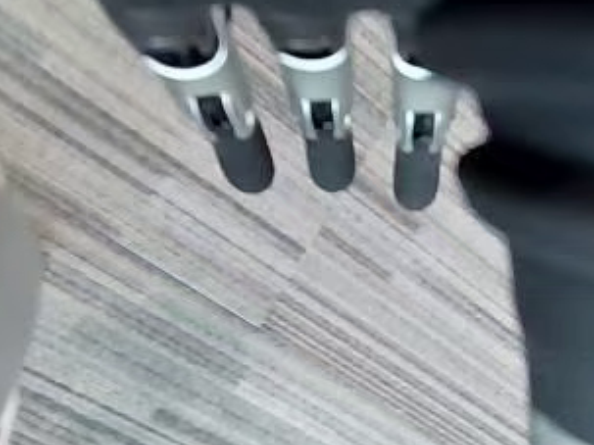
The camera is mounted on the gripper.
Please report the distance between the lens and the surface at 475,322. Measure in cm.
65.4 cm
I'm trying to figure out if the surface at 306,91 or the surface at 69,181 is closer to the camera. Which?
the surface at 306,91
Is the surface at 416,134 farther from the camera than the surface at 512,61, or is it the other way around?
the surface at 416,134
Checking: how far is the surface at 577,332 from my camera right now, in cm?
8.0 cm
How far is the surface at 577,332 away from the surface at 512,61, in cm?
4.1 cm
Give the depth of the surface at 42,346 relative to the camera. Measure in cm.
54.2 cm
